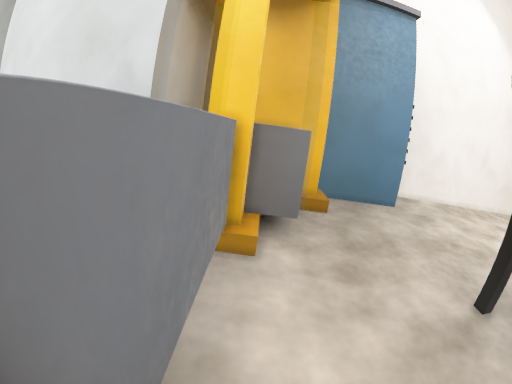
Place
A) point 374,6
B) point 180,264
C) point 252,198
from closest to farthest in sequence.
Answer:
point 180,264 < point 252,198 < point 374,6

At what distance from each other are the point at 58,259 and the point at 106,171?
67mm

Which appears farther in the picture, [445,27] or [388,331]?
[445,27]

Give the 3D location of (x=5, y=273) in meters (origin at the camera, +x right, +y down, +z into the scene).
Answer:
(-0.108, 0.035, 0.063)

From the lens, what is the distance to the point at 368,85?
1551mm

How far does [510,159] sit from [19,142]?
3.961m

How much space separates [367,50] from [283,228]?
1.433 m

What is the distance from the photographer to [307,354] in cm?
44.1

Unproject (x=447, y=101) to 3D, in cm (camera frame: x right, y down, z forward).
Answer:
(199.6, -94.3, 191.8)

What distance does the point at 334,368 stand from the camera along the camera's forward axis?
1.317 feet

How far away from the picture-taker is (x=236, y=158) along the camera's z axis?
32.66 inches

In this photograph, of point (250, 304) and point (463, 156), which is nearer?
point (250, 304)

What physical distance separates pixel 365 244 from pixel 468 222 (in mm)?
1455

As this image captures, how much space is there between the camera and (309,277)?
0.746 metres

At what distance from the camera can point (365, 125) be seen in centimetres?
162.7

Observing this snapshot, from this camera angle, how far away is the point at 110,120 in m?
0.139

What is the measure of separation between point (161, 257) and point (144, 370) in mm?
141

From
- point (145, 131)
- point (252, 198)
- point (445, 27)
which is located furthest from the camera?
point (445, 27)

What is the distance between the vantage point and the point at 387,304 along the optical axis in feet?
2.018

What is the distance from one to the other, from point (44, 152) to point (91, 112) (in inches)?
1.66

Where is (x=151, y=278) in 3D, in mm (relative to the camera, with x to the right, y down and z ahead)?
(-113, 94, 241)

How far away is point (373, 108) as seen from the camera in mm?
1591

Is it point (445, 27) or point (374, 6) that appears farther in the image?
point (445, 27)
